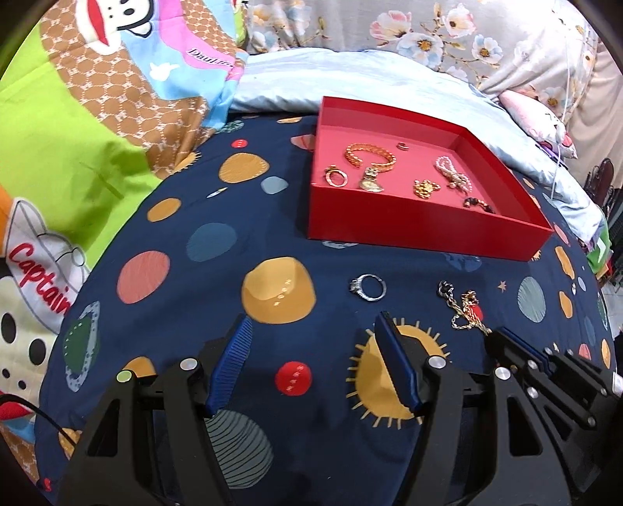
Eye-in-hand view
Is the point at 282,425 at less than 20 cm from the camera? yes
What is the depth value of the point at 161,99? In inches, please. Roughly 10.0 in.
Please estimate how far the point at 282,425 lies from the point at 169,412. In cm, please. My estimate is 7.2 cm.
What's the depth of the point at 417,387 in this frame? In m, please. I'd estimate 0.065 m.
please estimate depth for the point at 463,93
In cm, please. Around 69.7 cm.
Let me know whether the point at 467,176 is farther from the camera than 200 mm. yes
